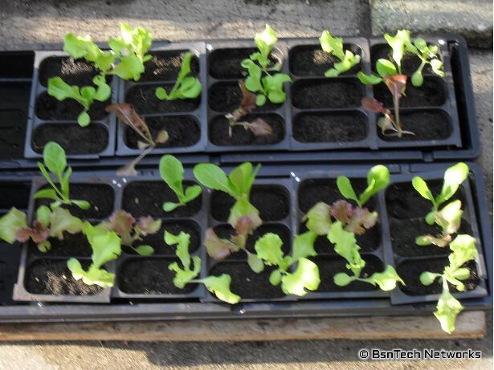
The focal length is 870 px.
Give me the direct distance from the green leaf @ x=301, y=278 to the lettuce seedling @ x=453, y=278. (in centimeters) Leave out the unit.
15.1
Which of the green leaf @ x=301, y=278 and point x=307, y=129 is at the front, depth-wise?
green leaf @ x=301, y=278
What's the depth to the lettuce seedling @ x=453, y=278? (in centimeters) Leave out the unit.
84.3
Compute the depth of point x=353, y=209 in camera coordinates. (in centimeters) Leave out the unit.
87.2
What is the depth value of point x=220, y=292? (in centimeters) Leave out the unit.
82.8
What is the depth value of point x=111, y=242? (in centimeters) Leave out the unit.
84.3
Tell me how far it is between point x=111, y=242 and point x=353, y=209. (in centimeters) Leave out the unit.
24.2
